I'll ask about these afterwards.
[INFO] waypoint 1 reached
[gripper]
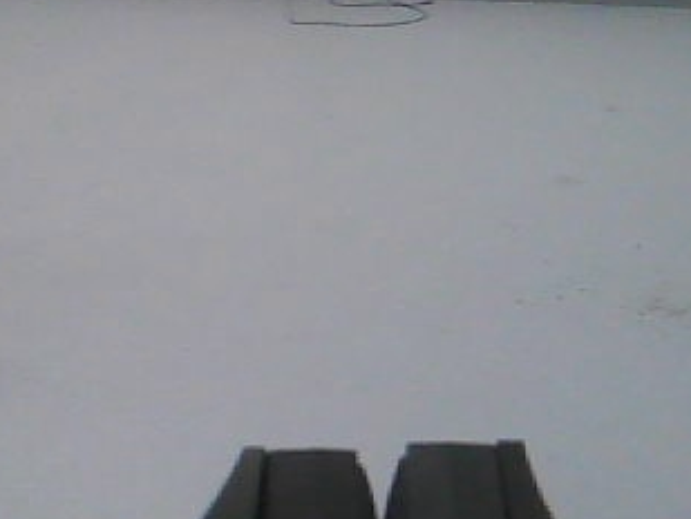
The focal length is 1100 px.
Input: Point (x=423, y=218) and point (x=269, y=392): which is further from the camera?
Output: point (x=423, y=218)
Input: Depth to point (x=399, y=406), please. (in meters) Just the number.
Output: 1.68
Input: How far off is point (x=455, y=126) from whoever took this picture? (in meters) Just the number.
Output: 2.70
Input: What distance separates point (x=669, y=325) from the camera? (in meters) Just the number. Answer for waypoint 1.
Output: 1.82
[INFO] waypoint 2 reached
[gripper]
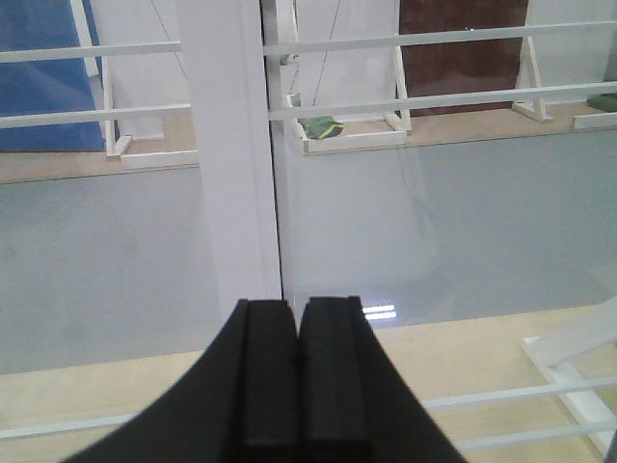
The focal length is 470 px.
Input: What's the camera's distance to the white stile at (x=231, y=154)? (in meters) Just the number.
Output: 0.50
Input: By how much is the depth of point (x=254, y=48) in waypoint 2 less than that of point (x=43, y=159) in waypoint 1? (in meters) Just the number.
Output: 2.23
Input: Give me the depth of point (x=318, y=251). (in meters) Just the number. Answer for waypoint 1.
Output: 2.15
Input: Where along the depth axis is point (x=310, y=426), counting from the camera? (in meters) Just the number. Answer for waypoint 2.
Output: 0.07
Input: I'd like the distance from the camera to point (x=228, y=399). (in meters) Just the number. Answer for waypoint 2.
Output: 0.08
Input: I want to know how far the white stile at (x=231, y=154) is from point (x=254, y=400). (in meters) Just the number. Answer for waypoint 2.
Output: 0.43
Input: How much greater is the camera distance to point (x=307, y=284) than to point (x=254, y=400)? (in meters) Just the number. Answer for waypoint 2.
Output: 0.51
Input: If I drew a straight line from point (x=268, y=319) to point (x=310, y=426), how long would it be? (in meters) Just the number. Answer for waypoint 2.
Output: 0.03
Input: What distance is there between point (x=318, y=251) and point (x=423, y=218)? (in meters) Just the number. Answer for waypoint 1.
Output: 0.25
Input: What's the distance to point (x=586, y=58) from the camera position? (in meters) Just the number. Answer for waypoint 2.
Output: 0.51
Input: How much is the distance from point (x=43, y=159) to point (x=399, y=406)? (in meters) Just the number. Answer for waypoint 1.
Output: 1.36
